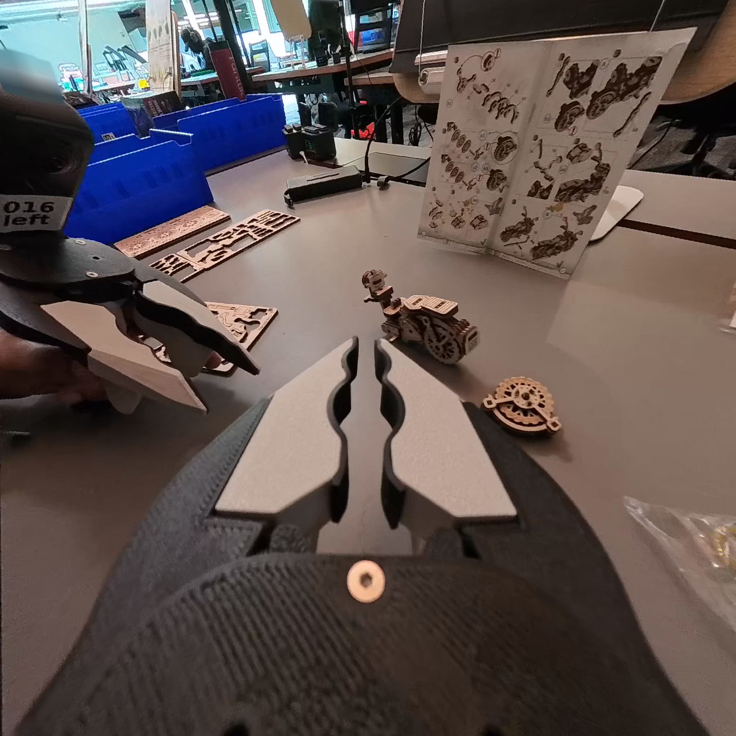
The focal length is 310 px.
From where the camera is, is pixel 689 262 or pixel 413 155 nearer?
pixel 689 262

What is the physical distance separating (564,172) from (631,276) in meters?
0.11

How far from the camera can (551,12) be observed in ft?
0.81

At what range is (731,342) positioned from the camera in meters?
0.22

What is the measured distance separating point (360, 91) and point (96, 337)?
2414 mm

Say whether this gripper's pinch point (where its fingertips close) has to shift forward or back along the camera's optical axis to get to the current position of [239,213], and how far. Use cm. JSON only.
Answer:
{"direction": "forward", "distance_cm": 37.9}

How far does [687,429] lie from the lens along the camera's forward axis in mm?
182

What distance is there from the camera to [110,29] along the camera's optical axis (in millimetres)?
4163

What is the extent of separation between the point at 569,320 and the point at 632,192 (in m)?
0.27

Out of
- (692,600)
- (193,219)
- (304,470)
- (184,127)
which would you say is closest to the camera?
(304,470)

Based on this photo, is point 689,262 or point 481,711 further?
point 689,262

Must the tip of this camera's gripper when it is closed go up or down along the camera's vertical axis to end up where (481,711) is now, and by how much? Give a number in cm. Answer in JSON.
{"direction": "down", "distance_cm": 5.7}

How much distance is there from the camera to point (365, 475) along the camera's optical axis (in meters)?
0.19

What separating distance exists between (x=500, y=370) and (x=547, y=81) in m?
0.24

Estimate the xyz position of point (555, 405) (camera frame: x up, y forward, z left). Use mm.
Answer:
(-25, 205, -124)

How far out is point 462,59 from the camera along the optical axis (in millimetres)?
274

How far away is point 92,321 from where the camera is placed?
17.5cm

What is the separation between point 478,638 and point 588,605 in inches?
0.85

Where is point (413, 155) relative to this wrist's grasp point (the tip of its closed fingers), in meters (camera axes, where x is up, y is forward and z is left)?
(0.415, 0.471, -0.092)

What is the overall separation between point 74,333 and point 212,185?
65.5cm

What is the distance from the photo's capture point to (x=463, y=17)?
0.972ft

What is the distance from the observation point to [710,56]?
20.6cm

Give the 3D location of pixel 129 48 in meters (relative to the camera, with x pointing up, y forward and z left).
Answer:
(4.087, 3.950, 3.052)

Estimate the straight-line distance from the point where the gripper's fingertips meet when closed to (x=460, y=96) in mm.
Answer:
287

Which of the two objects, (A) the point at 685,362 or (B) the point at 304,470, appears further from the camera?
(A) the point at 685,362

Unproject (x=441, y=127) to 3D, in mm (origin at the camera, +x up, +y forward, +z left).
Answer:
(240, 308, -73)

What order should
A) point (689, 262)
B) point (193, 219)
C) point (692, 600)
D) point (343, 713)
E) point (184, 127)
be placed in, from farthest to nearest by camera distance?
point (184, 127) → point (193, 219) → point (689, 262) → point (692, 600) → point (343, 713)
